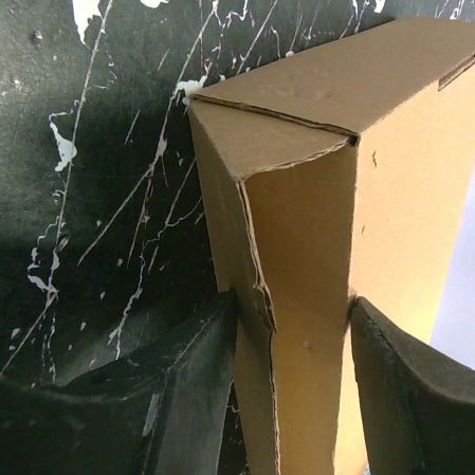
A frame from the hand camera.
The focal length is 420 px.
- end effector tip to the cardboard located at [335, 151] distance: 2.4 in
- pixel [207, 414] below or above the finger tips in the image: below
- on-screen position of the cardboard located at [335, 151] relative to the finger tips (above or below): above
